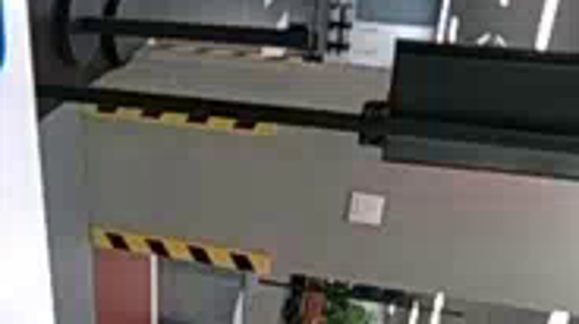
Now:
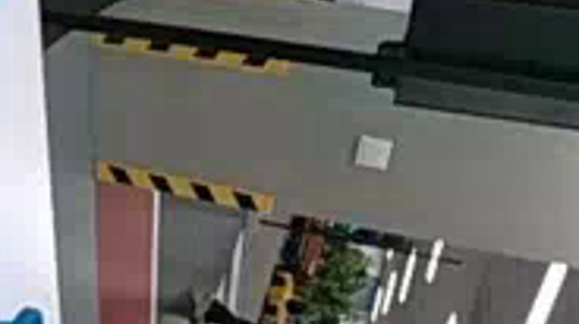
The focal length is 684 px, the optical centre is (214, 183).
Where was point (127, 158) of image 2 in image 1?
[123, 224]
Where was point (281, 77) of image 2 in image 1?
[271, 139]
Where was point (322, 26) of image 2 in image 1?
[309, 87]
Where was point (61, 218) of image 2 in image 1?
[59, 286]
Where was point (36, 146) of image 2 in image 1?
[33, 218]
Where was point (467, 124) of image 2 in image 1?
[456, 177]
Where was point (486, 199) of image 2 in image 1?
[480, 250]
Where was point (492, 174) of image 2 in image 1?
[484, 225]
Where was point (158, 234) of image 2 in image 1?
[157, 297]
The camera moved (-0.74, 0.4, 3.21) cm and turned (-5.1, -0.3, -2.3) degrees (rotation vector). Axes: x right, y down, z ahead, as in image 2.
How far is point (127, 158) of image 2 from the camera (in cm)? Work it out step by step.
Match in image 1: (123, 224)
Lens distortion: small
Corrected for the turn = (123, 224) rotated by (5.1, 0.3, 2.3) degrees = (126, 159)
Disparity in x = 126 - 127 = -1 px, too small to triangulate
Depth ≈ 291.4 cm
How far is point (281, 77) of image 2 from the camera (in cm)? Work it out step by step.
Match in image 1: (271, 139)
Lens distortion: small
Corrected for the turn = (271, 139) rotated by (5.1, 0.3, 2.3) degrees = (278, 80)
Disparity in x = 278 - 281 = -3 px, too small to triangulate
Depth ≈ 257.5 cm
